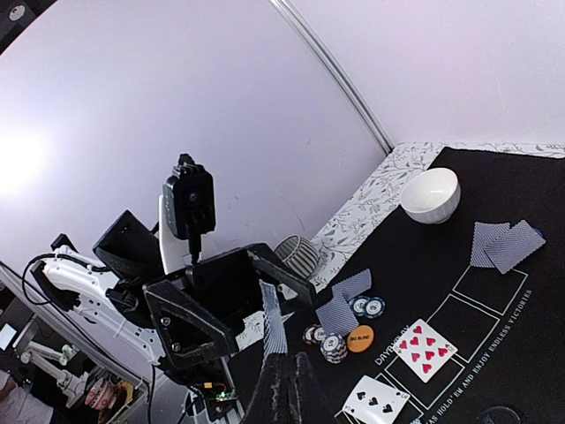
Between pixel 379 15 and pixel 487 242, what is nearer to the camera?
pixel 487 242

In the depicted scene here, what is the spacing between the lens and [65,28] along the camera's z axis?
0.510 m

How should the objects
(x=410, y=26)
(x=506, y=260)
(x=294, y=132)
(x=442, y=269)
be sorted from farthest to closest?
(x=294, y=132) → (x=410, y=26) → (x=442, y=269) → (x=506, y=260)

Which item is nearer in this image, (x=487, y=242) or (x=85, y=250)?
(x=487, y=242)

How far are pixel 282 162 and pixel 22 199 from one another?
68.7 centimetres

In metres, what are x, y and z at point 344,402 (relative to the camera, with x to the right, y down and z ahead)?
(0.088, 0.277, 0.369)

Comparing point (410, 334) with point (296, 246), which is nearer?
point (410, 334)

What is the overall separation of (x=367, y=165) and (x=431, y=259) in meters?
0.471

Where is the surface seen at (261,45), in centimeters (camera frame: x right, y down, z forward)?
(-5.8, -43.1, 70.8)

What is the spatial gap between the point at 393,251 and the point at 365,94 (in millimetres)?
475

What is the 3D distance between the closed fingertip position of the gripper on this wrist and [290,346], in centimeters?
48.0

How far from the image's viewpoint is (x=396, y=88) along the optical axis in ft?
2.217

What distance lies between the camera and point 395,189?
2.251 feet

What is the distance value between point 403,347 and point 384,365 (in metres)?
0.038

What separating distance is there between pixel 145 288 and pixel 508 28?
0.601 m

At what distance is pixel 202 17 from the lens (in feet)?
2.094

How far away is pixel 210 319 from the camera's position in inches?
6.42

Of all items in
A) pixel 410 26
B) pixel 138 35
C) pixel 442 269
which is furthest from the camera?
pixel 138 35

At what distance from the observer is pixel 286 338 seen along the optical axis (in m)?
0.546

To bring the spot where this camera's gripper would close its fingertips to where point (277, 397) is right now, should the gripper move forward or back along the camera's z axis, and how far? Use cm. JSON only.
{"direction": "back", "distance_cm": 2.6}

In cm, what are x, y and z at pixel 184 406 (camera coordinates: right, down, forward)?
(-22.7, 45.0, 56.4)

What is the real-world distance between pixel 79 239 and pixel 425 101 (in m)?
0.897

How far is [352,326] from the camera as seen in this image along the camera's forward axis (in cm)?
46.8

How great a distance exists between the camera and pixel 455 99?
0.551 metres

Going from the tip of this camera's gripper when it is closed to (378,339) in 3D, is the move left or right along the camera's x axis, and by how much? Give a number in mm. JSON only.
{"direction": "right", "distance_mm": 144}

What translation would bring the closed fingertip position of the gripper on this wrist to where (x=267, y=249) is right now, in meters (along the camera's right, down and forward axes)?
(-0.015, -0.020, 0.152)

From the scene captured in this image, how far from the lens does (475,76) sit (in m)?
0.467
